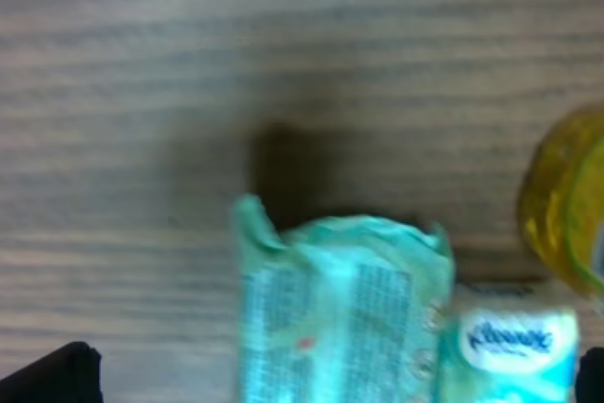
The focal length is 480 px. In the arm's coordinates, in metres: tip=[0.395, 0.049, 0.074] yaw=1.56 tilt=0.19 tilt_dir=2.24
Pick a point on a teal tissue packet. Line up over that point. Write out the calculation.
Teal tissue packet: at (349, 278)
Spot straight below the gripper: (326, 267)
Error right in the picture ≈ 0.007 m
Error up in the picture ≈ -0.005 m
Picture right, in the arm's axes = (cos(yaw), sin(yaw)) = (cos(1.56), sin(1.56)) = (0.011, 1.000)
Picture up, in the arm's axes = (-sin(yaw), cos(yaw)) = (-1.000, 0.011)
Move = error right × picture right + error up × picture up = 0.007 × (0.011, 1.000) + (-0.005) × (-1.000, 0.011) = (0.005, 0.007) m
New position = tip + move = (0.395, 0.049) + (0.005, 0.007) = (0.400, 0.056) m
Distance to move = √(0.005² + 0.007²) = 0.009 m
Lined up to begin with (within 0.02 m)? 0.009 < 0.02, so yes
